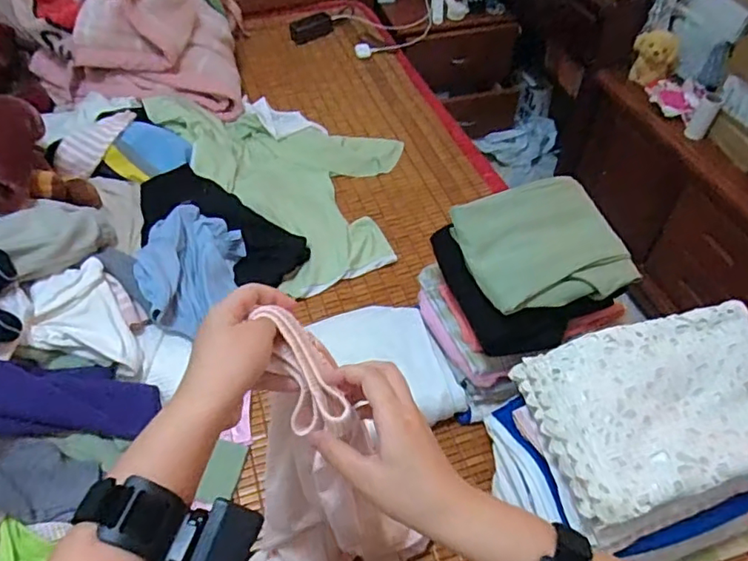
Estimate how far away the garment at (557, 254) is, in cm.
80.8
